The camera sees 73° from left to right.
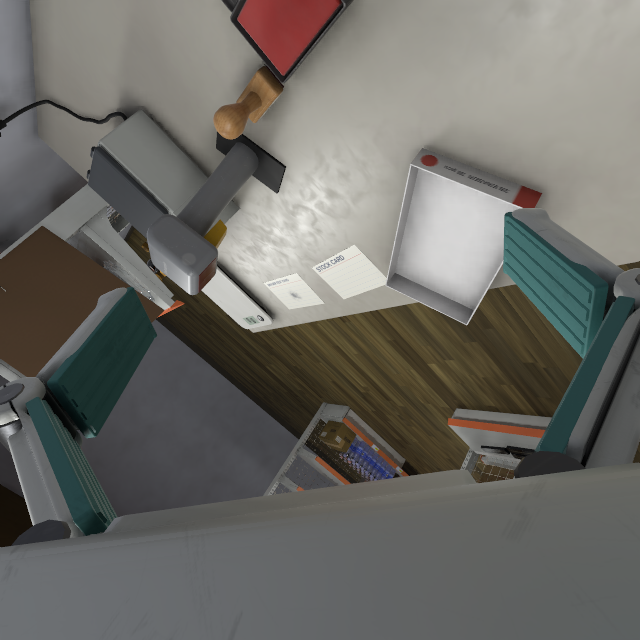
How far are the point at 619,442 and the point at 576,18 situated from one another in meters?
0.312

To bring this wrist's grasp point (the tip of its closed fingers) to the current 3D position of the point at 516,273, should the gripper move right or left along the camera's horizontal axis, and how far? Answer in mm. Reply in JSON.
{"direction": "right", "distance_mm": 73}

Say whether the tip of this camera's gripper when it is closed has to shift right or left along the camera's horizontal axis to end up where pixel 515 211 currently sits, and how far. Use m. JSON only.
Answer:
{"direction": "right", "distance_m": 0.071}

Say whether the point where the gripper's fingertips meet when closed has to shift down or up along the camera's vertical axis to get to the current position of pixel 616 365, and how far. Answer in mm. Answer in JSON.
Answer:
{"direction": "down", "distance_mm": 26}

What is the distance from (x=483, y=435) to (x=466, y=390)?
0.294m

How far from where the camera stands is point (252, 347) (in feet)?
14.477

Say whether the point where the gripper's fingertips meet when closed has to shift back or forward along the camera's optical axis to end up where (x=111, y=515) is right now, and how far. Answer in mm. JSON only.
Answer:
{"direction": "back", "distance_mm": 75}

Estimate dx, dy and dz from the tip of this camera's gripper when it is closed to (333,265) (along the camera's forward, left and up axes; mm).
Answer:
(483, -22, 66)

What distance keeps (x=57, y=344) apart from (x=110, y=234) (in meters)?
0.334

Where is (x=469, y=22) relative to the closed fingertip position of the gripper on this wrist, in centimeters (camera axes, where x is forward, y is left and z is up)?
(13.8, -10.9, 19.7)

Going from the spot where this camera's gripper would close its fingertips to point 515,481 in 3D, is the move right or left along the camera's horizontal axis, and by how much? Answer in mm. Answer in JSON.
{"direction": "right", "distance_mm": 24}

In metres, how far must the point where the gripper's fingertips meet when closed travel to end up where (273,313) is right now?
0.769

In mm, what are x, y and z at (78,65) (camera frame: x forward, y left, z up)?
(621, 348, 367)

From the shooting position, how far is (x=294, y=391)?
189.55 inches

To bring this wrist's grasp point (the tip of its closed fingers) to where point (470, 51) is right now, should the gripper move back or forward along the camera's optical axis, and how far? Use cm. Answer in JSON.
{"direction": "forward", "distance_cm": 15.2}

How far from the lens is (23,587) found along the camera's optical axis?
0.170 feet

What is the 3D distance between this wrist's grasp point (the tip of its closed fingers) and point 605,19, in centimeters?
26.5

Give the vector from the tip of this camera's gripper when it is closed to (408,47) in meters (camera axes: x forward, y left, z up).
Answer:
(0.175, -0.072, 0.202)

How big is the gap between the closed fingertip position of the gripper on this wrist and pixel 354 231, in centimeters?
40.8

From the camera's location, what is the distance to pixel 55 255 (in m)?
1.126
